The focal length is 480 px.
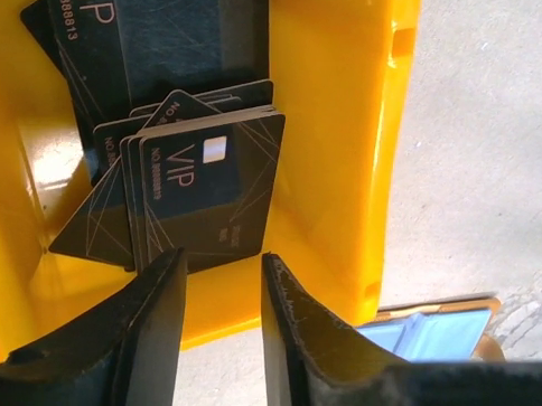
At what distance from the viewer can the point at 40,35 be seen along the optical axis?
0.495ft

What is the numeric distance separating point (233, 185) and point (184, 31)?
0.062 metres

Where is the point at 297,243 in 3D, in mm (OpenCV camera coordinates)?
(11, 17, 206)

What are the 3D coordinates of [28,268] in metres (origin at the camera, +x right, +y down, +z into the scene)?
(-0.071, 0.019, 0.138)

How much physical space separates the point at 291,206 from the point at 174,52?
0.258 ft

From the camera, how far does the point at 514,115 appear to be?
0.896 feet

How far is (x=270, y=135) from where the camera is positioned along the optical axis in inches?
7.17

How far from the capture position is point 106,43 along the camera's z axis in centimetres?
15.3

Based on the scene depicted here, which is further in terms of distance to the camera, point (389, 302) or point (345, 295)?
point (389, 302)

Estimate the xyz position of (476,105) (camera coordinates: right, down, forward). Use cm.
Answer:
(10.8, -5.2, 25.7)

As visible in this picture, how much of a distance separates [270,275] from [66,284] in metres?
0.126

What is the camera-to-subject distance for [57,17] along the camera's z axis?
144 millimetres

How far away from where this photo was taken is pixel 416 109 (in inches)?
9.51

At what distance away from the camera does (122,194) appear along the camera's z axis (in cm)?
18.0

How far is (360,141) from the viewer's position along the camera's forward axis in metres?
0.142

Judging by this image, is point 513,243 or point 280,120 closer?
point 280,120

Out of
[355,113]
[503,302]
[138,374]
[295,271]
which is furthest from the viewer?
[503,302]

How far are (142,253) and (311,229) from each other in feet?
0.236

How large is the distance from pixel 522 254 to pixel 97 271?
292mm

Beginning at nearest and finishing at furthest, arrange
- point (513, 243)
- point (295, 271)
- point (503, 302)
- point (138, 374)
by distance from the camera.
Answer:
point (138, 374)
point (295, 271)
point (513, 243)
point (503, 302)

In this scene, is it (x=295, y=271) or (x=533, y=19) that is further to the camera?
(x=533, y=19)

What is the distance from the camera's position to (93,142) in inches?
6.65

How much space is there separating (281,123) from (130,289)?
0.315 feet
